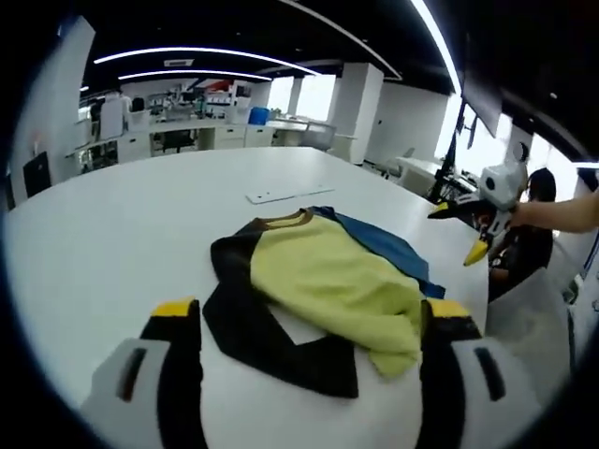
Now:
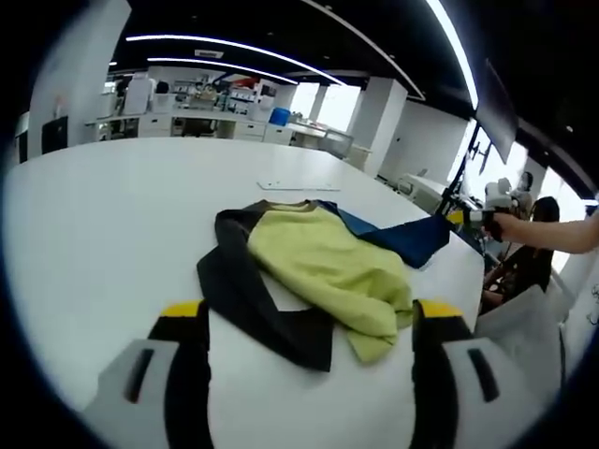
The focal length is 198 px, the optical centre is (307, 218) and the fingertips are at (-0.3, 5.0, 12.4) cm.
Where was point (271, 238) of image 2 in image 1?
[273, 264]
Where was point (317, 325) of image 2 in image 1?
[337, 353]
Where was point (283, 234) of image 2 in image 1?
[283, 256]
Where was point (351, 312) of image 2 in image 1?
[369, 333]
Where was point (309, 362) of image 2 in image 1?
[333, 391]
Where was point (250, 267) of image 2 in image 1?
[257, 303]
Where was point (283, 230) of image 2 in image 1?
[282, 251]
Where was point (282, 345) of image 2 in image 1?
[302, 378]
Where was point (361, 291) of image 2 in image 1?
[375, 308]
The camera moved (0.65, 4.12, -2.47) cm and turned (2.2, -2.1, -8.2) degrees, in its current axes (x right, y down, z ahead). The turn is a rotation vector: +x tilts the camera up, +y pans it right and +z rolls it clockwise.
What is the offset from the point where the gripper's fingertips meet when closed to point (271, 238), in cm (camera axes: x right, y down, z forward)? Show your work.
In image 1: (273, 264)
Lens distortion: small
Corrected for the turn = (273, 264) rotated by (-2.2, 2.1, 8.2) degrees = (273, 267)
Parallax in y = 267 − 238 = 29 px
Pixels from centre = 267 − 218 = 49 px
Depth = (focal length × move down − pixels from centre × move ahead) ÷ parallax = (198 × 4.12 − 49 × (-2.47)) ÷ 29 = (815.76 − (-121.03)) ÷ 29 = 936.79 ÷ 29 = 32.3 cm
Right of the camera ≈ -6.0 cm
Down from the camera ≈ 3.4 cm
From the fingertips = (right, down, depth) − fingertips = (-6.0, 3.4, 32.3) − (-0.3, 5.0, 12.4) = (-5.7, -1.6, 19.9) cm
Would closing now pinch that exact spot? no
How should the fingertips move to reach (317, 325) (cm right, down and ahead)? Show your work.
In image 1: (337, 353)
Lens distortion: too large to triangulate
Estimated depth ≈ 20.6 cm
Right of the camera ≈ 1.1 cm
Down from the camera ≈ 12.5 cm
From the fingertips = (right, down, depth) − fingertips = (1.1, 12.5, 20.6) − (-0.3, 5.0, 12.4) = (1.4, 7.5, 8.2) cm
Would closing now pinch that exact spot? no
